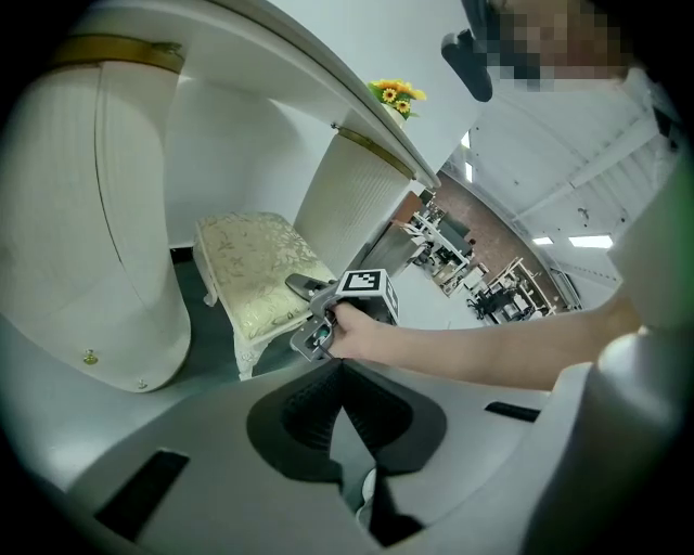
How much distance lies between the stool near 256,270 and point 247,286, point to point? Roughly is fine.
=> 4 cm
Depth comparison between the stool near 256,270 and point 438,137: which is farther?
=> point 438,137
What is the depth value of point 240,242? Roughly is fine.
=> 32 cm
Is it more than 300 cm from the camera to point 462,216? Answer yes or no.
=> yes
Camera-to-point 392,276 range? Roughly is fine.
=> 163 cm
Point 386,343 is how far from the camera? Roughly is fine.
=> 19 cm
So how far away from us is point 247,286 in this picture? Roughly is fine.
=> 28 cm
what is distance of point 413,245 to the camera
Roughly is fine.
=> 142 cm
